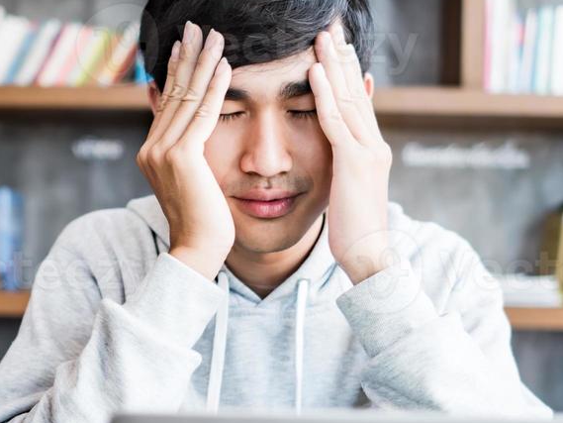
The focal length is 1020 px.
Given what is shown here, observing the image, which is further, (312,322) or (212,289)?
(312,322)

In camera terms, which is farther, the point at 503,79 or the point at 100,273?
the point at 503,79

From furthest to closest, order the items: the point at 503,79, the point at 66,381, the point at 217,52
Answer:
the point at 503,79, the point at 217,52, the point at 66,381

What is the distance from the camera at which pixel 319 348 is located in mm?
1307

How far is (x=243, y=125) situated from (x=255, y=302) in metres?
0.24

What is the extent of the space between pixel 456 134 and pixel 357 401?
1674mm

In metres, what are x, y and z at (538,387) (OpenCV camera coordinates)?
(0.70, 0.48, 2.84)

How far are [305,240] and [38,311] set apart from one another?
1.17 feet

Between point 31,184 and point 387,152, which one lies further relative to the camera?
point 31,184

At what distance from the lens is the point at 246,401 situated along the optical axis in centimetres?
131

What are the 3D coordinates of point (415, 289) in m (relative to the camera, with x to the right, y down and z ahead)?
(0.14, 0.08, 1.09)

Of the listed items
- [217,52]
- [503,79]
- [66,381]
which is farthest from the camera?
[503,79]

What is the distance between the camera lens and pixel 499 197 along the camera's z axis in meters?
2.88

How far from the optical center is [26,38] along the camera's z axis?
2.59 m

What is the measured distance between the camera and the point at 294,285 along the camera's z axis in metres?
1.32

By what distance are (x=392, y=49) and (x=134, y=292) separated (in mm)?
1851

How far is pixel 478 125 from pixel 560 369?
0.71 metres

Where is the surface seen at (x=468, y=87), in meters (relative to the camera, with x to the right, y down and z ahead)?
(0.44, -0.29, 2.53)

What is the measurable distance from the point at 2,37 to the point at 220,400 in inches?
61.9

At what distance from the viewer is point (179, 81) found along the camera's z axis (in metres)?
1.21

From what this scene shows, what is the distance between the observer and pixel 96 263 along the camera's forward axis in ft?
4.38

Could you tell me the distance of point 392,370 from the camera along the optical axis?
1.04 meters

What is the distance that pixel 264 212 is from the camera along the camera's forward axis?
1.24m
